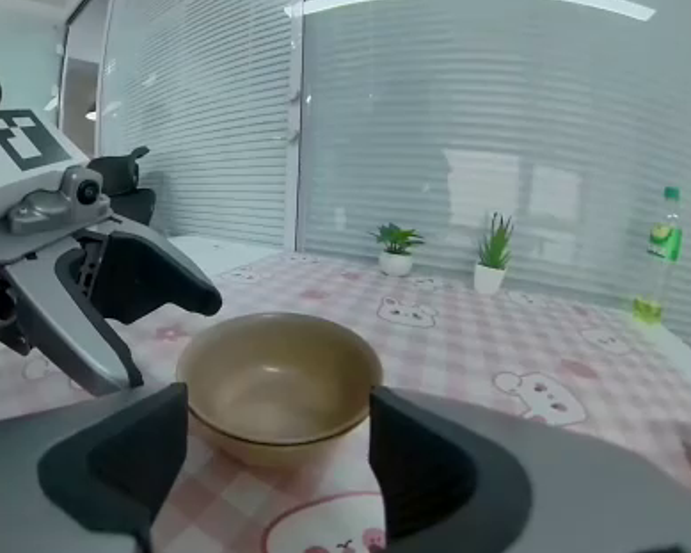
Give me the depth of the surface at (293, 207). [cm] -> 62.2 centimeters
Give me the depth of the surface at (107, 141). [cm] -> 81.3 centimeters
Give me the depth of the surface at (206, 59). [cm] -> 59.1 centimeters
